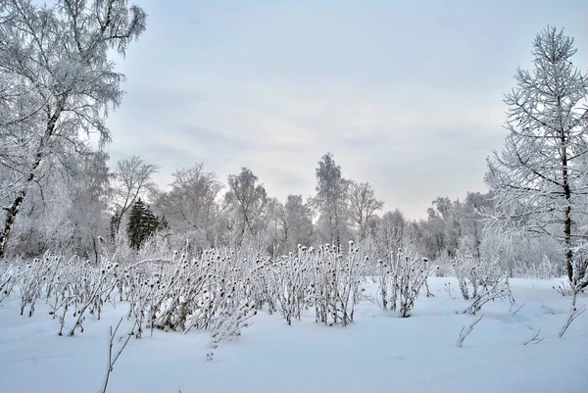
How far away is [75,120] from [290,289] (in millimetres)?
9907

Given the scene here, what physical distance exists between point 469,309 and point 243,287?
132 inches

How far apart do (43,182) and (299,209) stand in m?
28.4

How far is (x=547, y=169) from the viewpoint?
270 inches

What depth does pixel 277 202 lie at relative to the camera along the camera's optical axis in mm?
37906

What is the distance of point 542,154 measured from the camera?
6.90 meters

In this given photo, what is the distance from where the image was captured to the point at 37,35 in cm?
928

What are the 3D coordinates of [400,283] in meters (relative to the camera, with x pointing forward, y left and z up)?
(4.40, -1.56, -1.28)

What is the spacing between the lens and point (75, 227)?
75.5 ft

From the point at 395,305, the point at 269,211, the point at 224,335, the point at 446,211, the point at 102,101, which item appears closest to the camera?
the point at 224,335

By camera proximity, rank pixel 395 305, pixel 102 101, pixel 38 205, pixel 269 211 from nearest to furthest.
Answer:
pixel 395 305
pixel 102 101
pixel 38 205
pixel 269 211

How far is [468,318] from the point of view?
394cm

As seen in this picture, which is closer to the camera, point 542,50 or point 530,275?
point 542,50

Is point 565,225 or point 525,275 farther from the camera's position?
point 525,275

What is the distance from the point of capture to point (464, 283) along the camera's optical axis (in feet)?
19.2

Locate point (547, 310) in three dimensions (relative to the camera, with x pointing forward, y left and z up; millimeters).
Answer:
(4867, -4109, -1844)

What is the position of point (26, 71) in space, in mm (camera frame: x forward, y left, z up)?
(7660, 6817, 3202)

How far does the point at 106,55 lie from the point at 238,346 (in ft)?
40.4

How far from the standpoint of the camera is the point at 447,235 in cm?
3322

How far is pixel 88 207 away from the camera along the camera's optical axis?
78.3ft

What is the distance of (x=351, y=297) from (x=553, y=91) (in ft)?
22.7

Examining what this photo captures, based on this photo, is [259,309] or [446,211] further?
[446,211]

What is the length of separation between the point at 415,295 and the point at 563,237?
5.09 m
